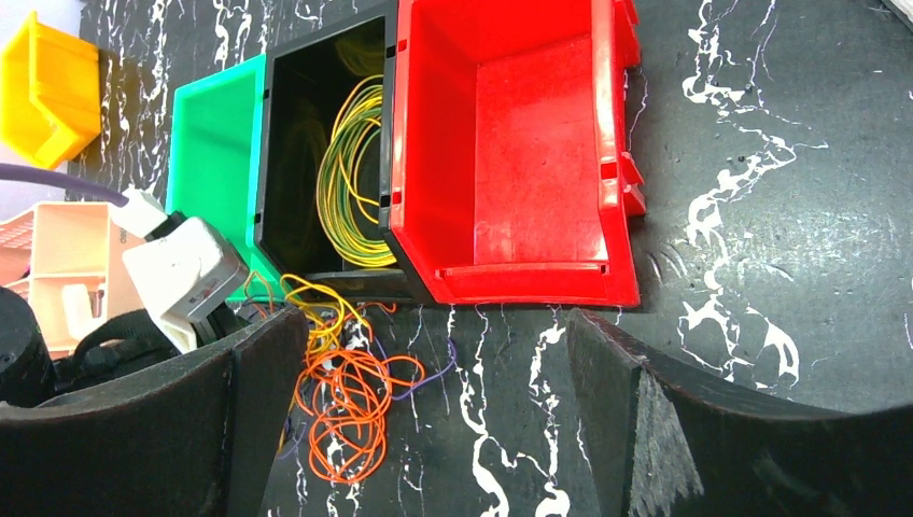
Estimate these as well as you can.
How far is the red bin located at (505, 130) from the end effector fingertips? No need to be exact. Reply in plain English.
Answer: Approximately 19 centimetres.
